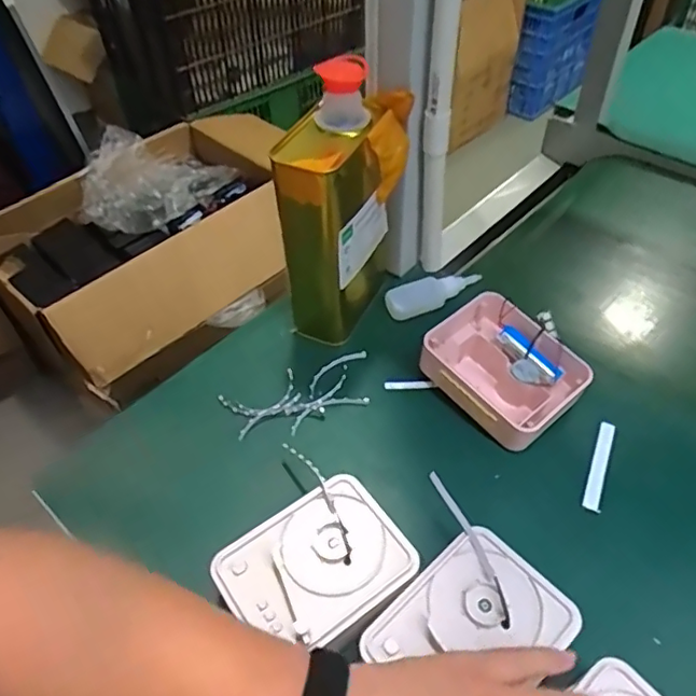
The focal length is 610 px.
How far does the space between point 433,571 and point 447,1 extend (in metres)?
0.42

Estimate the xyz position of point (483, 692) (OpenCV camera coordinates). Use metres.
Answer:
(0.071, 0.181, 0.317)

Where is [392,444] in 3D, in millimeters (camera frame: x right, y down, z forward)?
(40, 86, 538)

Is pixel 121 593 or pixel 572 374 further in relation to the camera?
pixel 572 374

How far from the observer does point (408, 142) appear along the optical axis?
1.749ft

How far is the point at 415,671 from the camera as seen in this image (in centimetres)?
32.6

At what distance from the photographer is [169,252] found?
50.46 inches

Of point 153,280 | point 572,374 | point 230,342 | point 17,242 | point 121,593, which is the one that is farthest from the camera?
point 17,242

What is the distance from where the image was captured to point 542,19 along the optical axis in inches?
78.77

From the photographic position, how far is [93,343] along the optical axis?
127.8 cm

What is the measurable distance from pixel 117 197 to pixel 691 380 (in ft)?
3.95

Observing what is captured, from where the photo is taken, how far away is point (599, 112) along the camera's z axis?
85.3cm

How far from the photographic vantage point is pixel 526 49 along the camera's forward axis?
207.4cm

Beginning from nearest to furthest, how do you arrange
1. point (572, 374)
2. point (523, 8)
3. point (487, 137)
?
point (572, 374) → point (523, 8) → point (487, 137)

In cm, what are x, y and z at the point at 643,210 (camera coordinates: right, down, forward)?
(40.5, -18.8, 82.6)

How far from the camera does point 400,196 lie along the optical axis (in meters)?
0.59

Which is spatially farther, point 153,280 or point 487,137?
point 487,137

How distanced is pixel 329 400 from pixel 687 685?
0.34 meters

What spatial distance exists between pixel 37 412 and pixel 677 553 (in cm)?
152.1

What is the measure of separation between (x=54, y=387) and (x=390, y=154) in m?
1.32

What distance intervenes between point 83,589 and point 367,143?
1.238ft

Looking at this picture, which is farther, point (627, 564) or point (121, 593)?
point (627, 564)

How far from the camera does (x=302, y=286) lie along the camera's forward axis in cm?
58.6
